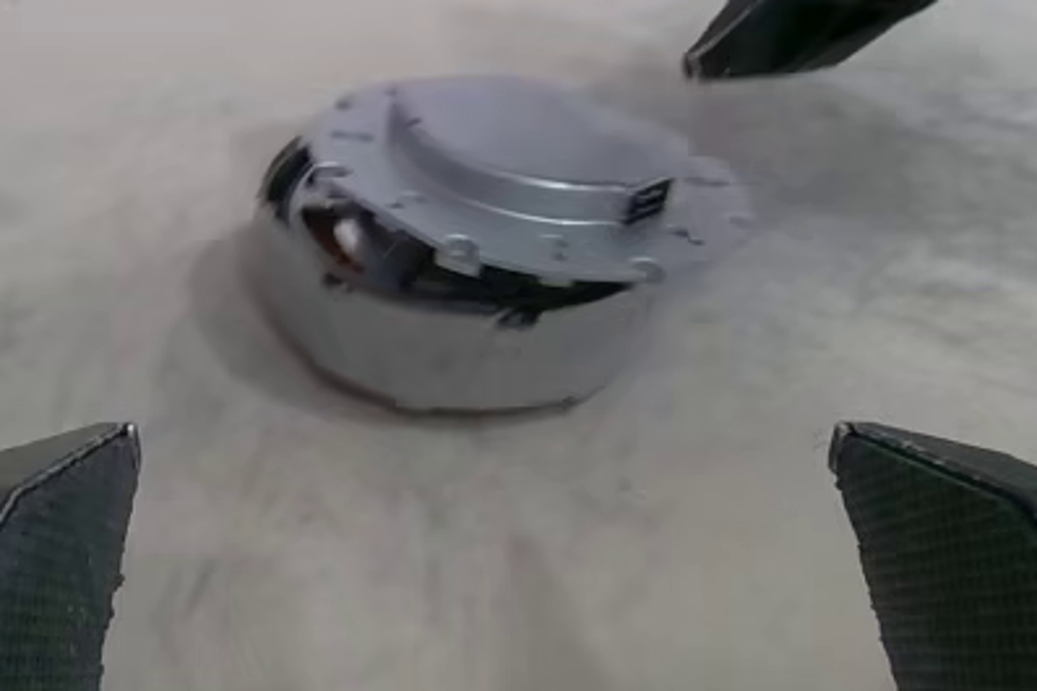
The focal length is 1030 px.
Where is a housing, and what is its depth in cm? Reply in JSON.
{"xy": [449, 327], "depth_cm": 18.4}
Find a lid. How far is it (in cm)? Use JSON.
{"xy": [525, 183], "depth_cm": 18.5}
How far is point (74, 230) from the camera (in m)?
0.249
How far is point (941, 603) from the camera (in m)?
0.083
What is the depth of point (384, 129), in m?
0.206
